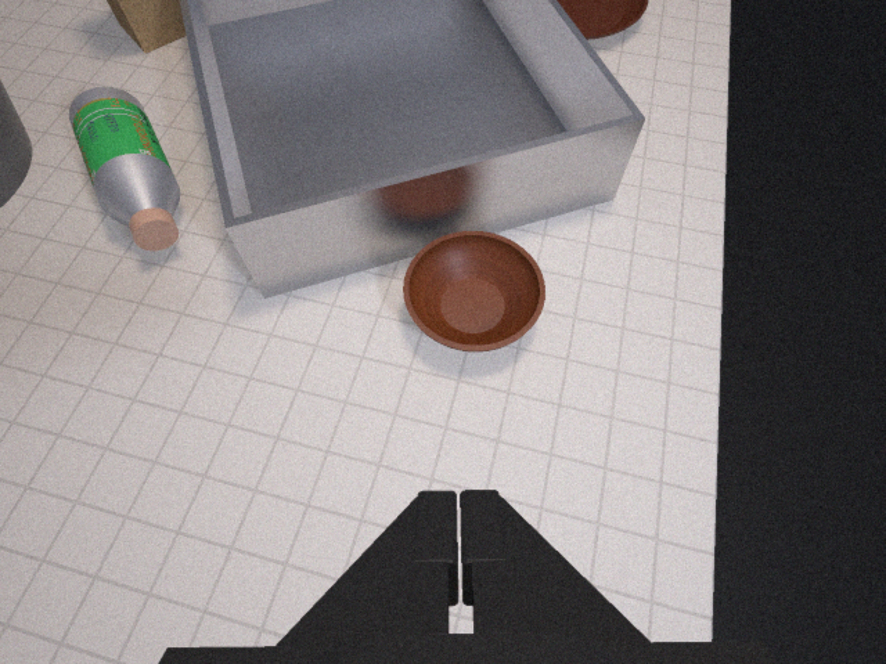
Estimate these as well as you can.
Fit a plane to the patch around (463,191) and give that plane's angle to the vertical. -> About 0°.
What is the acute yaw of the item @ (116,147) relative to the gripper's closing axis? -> About 61°.
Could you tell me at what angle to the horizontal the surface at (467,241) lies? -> About 59°.
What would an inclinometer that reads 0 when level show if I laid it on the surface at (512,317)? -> About 39°.
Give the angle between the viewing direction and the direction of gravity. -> About 28°.
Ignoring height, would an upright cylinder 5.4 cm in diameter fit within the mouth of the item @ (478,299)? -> Yep.
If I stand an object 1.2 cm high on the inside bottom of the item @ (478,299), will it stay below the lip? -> Yep.
